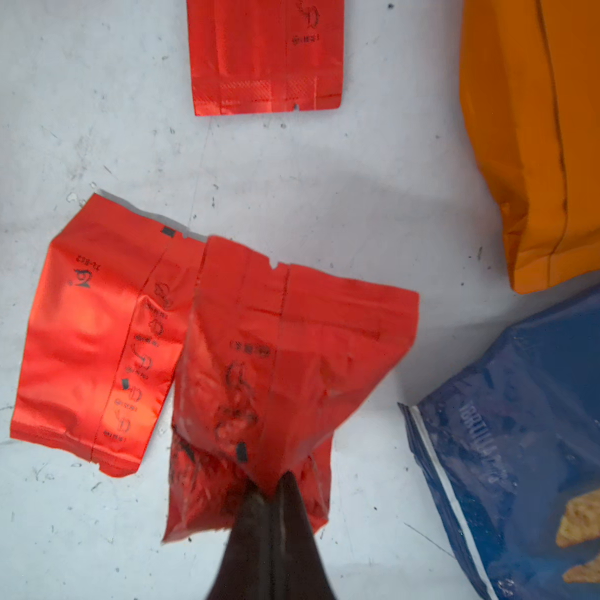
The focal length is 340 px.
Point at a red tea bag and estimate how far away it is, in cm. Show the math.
Position in the image: (265, 46)
Edges: (190, 58), (342, 58)
Apparent span = 342 − 190 = 152 px
Physical span ≈ 5.4 cm
Depth = focal length × physical span / apparent span = 340 × 5.4 / 152 = 12.1 cm
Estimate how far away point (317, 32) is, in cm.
11.7
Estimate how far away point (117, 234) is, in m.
0.125
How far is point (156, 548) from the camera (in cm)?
15.4
